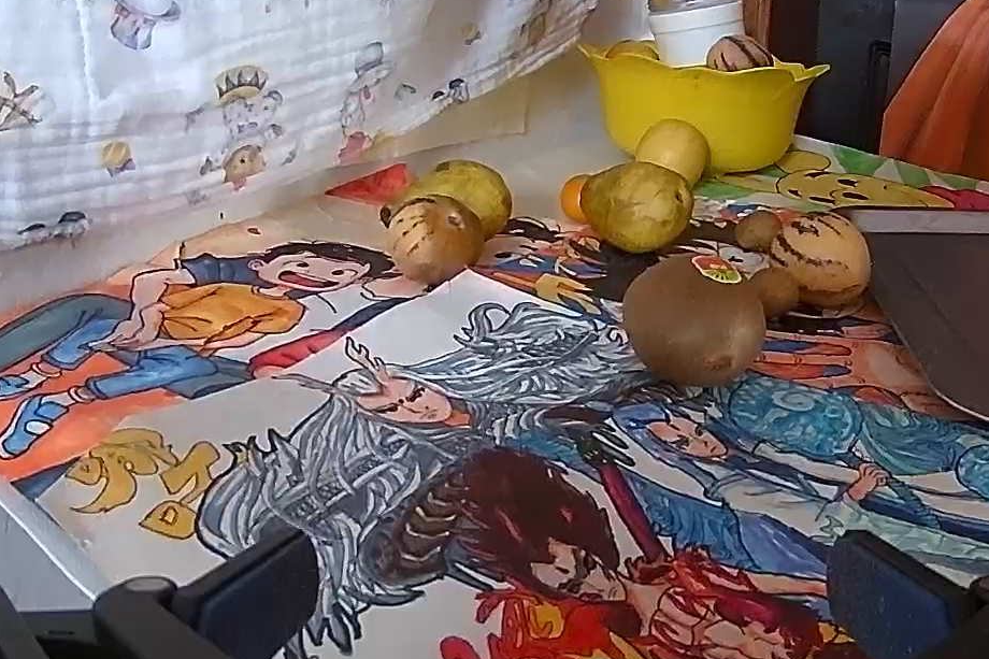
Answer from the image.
### need width of the brown kiwi @ (693, 317)
[centimeters] Answer in JSON.
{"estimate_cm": 5.6}

### Where along the depth axis is the yellow bowl @ (747, 113), counting from the camera? [centimeters] Answer in JSON.
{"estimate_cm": 61.4}

